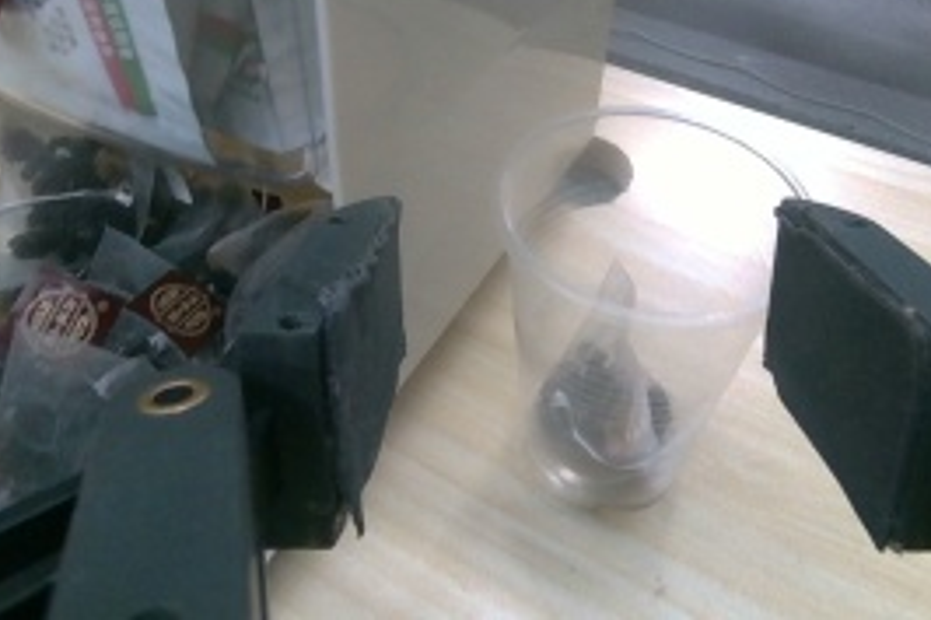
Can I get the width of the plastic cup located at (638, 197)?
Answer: Edge to edge, the plastic cup located at (638, 197) spans 49mm.
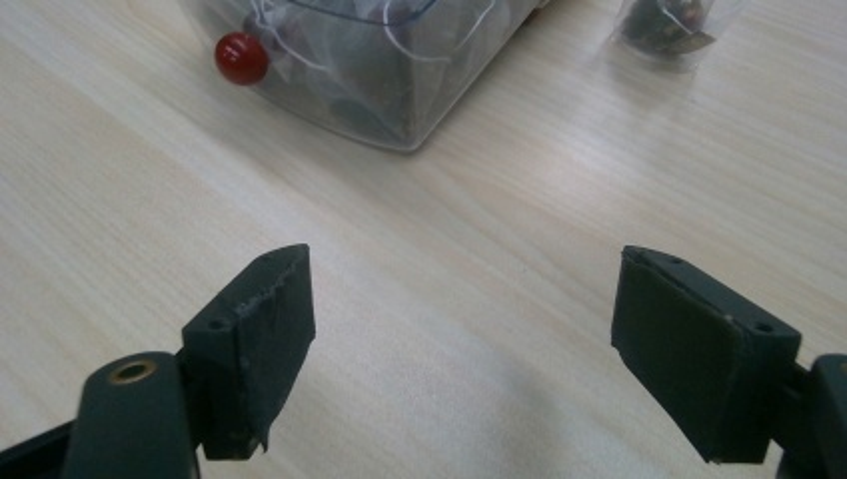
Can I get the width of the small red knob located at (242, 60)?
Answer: Edge to edge, the small red knob located at (242, 60) spans 17mm.
